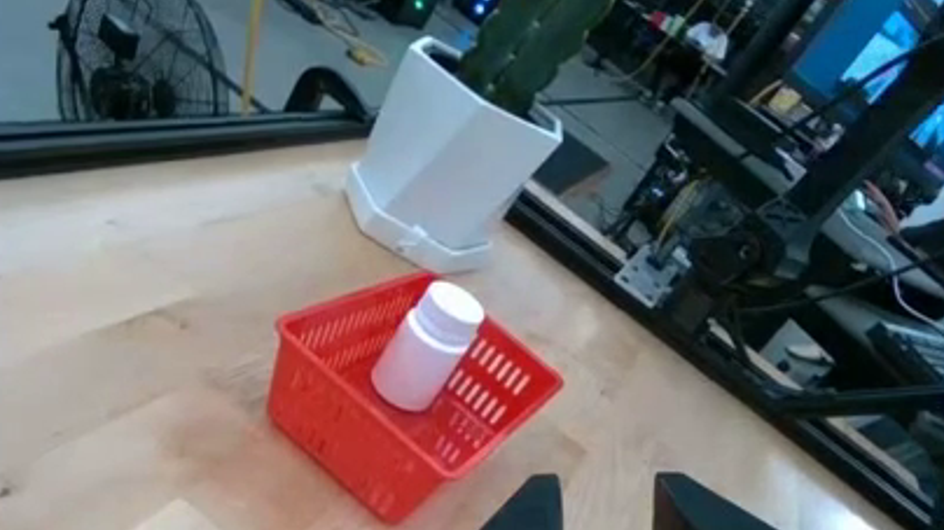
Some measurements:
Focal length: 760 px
The physical width of the white cylinder at (428, 344) comes out to 0.04 m.
Looking at the red basket at (389, 449) and the white cylinder at (428, 344), what sits nearer the lens is the red basket.
A ruler laid along the white cylinder at (428, 344) would read about 0.08 m.
The 3D distance between the red basket at (389, 449) and the white cylinder at (428, 344) comes to 0.08 m.
